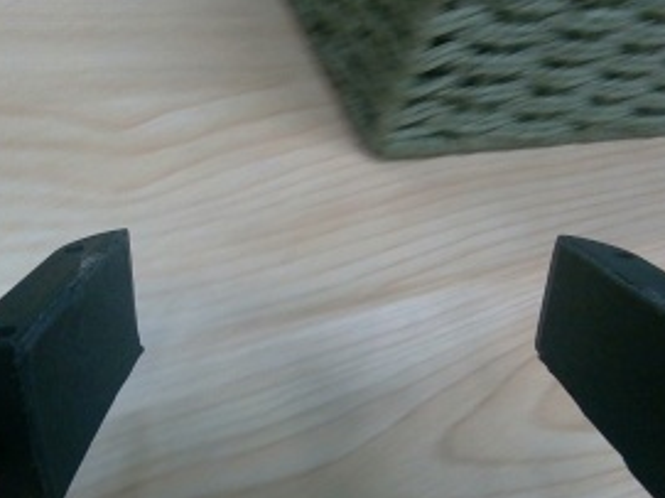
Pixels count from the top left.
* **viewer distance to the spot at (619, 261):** 89 mm.
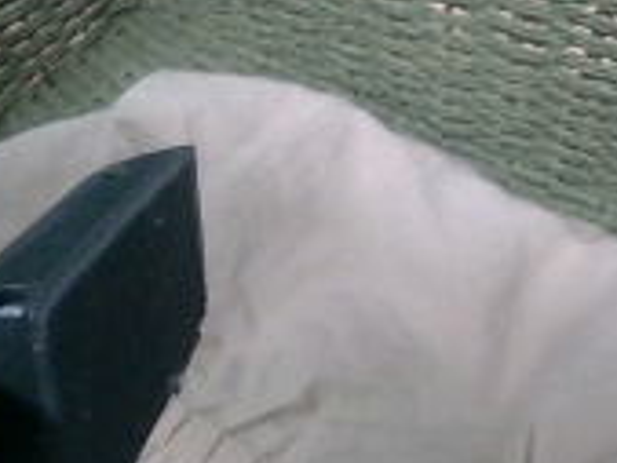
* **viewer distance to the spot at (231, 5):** 358 mm.
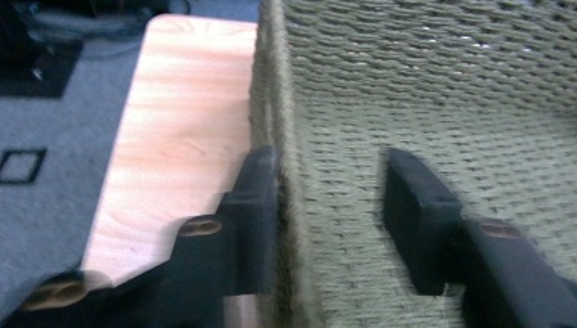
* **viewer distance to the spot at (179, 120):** 269 mm.
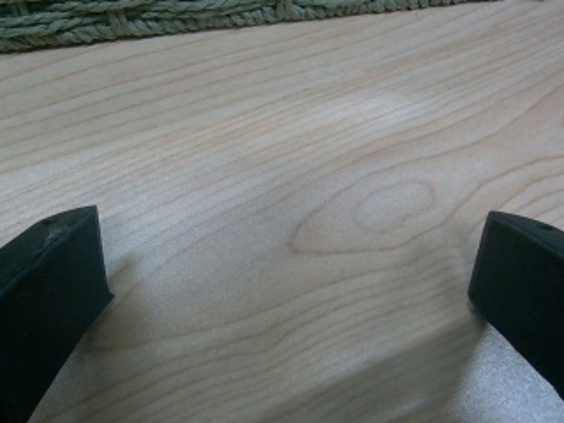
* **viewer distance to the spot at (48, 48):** 126 mm.
